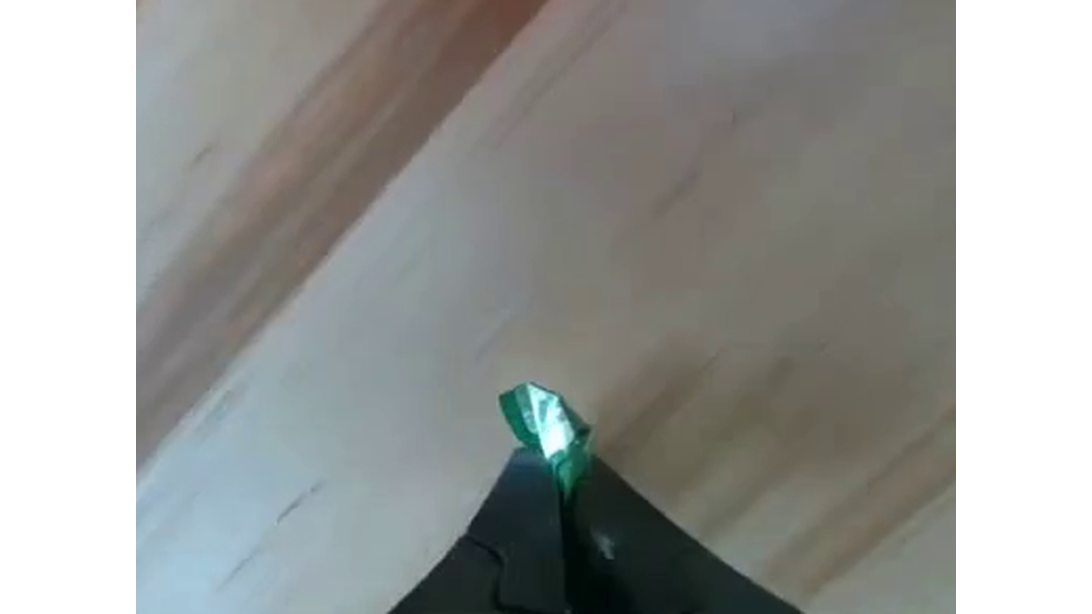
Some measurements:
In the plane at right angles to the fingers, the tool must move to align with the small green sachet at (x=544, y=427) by 3 mm left and 10 mm up.
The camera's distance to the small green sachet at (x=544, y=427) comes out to 109 mm.
